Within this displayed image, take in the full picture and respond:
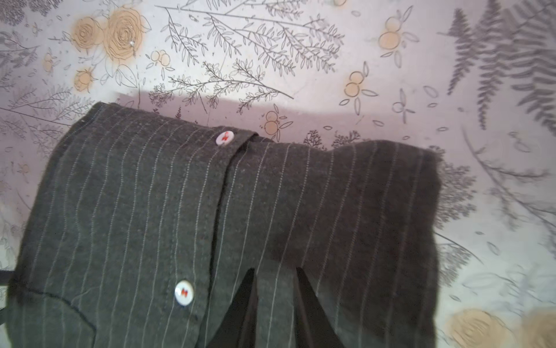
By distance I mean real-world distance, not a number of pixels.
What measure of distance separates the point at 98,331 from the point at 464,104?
0.851 ft

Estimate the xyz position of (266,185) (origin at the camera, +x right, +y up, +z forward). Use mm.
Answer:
(-4, -7, 99)

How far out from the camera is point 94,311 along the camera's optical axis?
0.383 ft

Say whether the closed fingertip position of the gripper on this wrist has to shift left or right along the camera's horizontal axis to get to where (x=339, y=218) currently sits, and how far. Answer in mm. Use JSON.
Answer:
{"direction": "right", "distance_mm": 35}

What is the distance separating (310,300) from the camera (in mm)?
72

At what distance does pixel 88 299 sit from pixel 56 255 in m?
0.033

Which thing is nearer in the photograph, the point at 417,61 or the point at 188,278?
the point at 188,278

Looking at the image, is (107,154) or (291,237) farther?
(107,154)

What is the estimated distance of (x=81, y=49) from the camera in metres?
0.178

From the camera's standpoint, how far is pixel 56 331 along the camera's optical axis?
0.122m

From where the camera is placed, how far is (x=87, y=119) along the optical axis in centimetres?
14.7

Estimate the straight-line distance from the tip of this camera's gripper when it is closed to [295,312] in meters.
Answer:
0.018

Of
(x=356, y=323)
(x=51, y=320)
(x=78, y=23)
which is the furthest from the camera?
(x=78, y=23)

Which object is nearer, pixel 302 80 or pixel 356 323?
pixel 356 323

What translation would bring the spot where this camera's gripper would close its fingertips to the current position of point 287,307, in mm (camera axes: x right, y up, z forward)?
(8, -17, 9)

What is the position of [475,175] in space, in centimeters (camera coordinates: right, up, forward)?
(12.4, -0.3, 12.1)

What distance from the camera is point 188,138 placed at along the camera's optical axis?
11.6cm

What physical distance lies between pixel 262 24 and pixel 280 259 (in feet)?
0.497

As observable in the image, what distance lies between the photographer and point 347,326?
0.097 metres

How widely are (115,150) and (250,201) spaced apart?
92 mm

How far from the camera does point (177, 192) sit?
10.6 centimetres

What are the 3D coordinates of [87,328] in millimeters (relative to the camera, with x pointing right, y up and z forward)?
(-114, -91, 119)

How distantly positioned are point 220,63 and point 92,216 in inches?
5.07

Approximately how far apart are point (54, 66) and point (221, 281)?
247mm

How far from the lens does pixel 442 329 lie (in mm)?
127

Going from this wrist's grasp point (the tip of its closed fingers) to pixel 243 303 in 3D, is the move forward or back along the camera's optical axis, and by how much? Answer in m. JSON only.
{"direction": "back", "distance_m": 0.023}

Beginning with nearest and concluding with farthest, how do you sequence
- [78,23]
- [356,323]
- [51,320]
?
[356,323] < [51,320] < [78,23]
